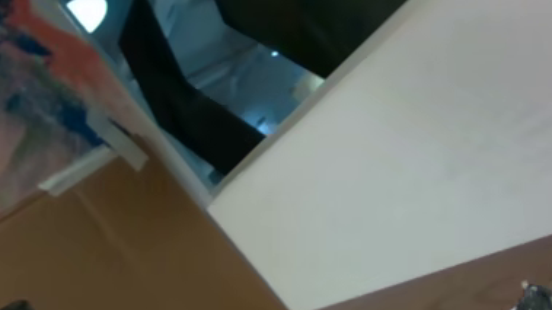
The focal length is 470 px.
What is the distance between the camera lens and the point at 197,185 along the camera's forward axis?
125.2 cm

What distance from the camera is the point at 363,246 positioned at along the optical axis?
917mm

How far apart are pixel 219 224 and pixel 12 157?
524 mm

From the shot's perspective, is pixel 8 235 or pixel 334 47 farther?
pixel 8 235

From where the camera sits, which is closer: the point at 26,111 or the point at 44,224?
the point at 44,224

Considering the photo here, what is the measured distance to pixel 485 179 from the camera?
687mm

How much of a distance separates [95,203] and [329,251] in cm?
57.1

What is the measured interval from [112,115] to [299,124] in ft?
2.07

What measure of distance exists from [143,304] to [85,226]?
0.23m

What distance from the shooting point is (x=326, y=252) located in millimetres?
997

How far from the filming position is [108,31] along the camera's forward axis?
1.35 metres

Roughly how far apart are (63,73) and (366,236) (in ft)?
3.00

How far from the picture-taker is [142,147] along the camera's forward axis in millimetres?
1257

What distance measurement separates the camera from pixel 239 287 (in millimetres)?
1172

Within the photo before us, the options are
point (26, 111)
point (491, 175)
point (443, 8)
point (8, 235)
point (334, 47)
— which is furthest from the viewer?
point (26, 111)

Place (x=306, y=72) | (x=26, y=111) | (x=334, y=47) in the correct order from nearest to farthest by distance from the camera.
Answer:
(x=334, y=47) < (x=306, y=72) < (x=26, y=111)

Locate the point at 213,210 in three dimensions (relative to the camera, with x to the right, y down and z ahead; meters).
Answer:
(-0.162, 0.143, 1.216)

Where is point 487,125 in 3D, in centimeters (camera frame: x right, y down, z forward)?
(28.6, -3.9, 64.8)

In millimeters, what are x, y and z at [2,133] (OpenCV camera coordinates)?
(-659, -52, 1115)

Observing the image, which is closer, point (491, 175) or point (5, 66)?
point (491, 175)

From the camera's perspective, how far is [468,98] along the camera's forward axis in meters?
0.65

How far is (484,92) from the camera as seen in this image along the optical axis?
0.63 m

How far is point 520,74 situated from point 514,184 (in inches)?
6.24
